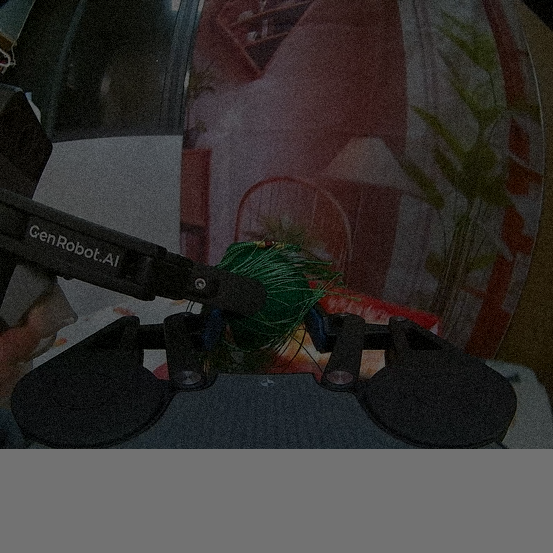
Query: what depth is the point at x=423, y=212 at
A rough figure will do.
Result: 54 cm
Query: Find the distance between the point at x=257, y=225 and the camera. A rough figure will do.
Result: 84 cm
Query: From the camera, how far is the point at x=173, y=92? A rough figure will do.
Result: 119 cm
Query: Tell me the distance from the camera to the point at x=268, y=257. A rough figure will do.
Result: 14 cm
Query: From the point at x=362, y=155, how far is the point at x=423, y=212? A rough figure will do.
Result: 21 cm
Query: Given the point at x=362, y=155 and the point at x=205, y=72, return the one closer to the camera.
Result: The point at x=362, y=155
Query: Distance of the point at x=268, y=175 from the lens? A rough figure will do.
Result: 78 cm
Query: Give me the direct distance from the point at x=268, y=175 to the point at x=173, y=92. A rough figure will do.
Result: 91 cm
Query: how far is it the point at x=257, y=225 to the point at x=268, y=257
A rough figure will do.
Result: 70 cm
